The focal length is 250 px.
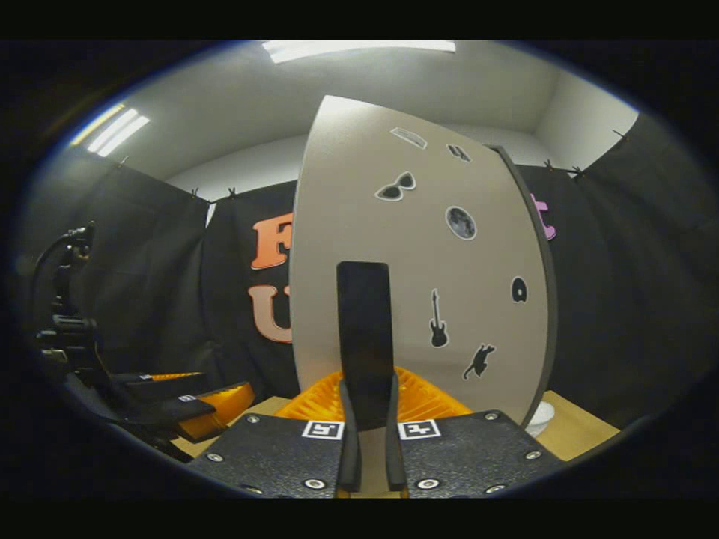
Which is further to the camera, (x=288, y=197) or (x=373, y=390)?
(x=288, y=197)

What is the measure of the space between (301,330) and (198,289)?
1.132ft

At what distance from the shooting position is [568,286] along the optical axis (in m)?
0.22

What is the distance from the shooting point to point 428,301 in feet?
0.45

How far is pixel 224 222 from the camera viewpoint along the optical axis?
376mm

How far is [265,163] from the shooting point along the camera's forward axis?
0.64 m

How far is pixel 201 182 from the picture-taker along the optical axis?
664mm

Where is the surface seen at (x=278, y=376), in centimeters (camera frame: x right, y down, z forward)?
(-12.6, 18.7, 32.0)

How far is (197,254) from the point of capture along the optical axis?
1.192 feet

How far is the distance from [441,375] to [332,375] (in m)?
0.07

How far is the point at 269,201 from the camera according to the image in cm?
37.2

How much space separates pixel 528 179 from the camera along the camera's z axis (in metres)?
0.27

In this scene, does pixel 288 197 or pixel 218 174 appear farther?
pixel 218 174

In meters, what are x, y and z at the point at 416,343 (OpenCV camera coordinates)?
(0.033, 0.048, 0.129)

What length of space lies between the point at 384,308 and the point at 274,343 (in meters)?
0.28

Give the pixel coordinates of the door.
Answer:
[413,246]

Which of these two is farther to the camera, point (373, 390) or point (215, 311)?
point (215, 311)

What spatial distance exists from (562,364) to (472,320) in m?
0.21
